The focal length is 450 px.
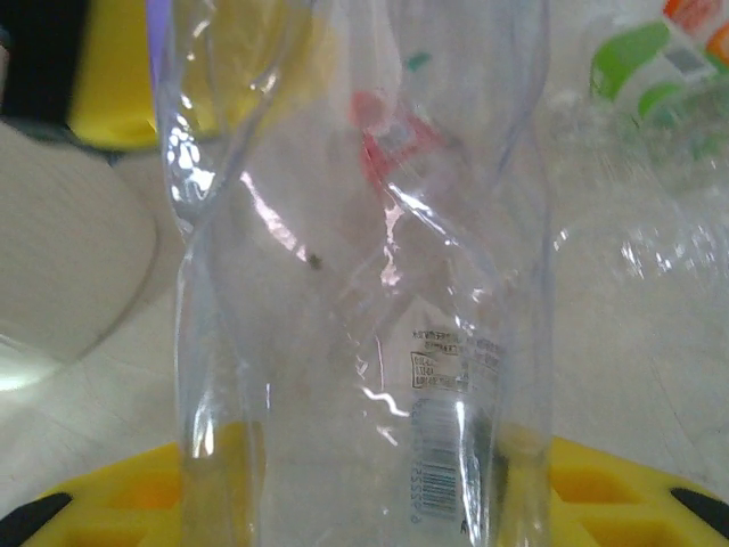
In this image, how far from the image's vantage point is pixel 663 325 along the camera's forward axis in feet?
0.78

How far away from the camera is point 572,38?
0.40 m

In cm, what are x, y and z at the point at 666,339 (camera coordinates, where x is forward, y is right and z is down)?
(23.3, 16.2, 3.4)

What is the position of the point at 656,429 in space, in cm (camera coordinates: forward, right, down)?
(21.2, 14.2, 7.4)

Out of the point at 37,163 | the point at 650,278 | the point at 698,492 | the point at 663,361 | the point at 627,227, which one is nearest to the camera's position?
the point at 698,492

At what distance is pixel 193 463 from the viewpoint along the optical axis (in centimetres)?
7.3

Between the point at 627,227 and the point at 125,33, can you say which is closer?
the point at 125,33

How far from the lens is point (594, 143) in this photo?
32.0cm

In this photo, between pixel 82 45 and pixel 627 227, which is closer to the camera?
pixel 82 45

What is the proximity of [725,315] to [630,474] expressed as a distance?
0.732ft

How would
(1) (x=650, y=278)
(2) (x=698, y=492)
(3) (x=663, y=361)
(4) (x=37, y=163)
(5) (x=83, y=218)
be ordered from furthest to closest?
1. (5) (x=83, y=218)
2. (4) (x=37, y=163)
3. (1) (x=650, y=278)
4. (3) (x=663, y=361)
5. (2) (x=698, y=492)

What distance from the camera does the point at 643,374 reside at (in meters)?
0.23

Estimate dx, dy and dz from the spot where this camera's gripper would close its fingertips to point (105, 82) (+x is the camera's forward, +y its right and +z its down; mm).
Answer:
(11, -61, -80)

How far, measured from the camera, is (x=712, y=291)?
239 mm

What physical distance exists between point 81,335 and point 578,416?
1.205 ft

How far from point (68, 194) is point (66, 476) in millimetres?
203

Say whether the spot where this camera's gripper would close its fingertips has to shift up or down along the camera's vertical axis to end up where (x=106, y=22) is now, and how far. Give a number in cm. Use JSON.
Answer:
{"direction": "up", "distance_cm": 9.4}

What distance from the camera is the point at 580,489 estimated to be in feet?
0.23

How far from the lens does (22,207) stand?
299 mm

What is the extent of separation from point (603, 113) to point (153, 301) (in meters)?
0.38

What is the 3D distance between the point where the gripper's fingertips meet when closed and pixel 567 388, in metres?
0.18

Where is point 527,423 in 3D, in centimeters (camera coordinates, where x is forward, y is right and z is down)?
(23.7, 9.0, 7.9)

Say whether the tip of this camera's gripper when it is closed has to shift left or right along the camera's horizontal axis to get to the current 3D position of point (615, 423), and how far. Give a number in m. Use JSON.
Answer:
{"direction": "right", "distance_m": 0.125}

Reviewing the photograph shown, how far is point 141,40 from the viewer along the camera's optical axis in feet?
0.34

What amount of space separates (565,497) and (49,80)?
0.439 ft

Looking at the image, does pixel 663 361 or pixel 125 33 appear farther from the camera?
pixel 663 361

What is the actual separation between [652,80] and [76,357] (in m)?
0.46
